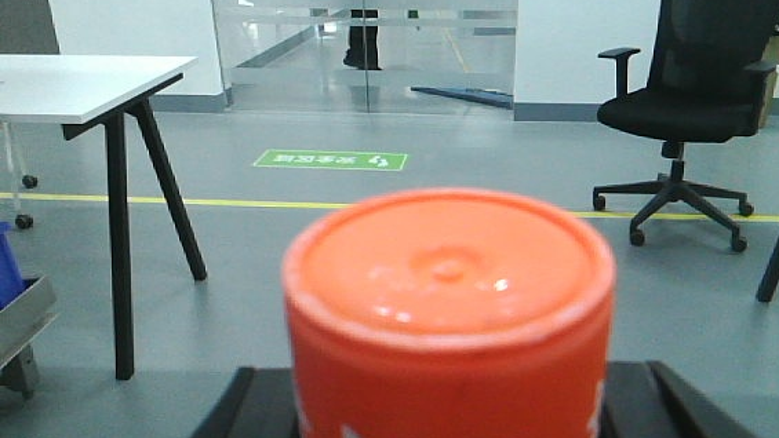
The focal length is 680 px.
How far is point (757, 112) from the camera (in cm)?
241.2
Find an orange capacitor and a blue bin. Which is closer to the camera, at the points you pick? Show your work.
Orange capacitor: at (448, 309), depth ≈ 7.7 cm
Blue bin: at (10, 277), depth ≈ 147.6 cm
Depths: 7.7 < 147.6
Answer: orange capacitor
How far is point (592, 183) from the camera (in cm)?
310.3
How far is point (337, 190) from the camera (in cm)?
300.4
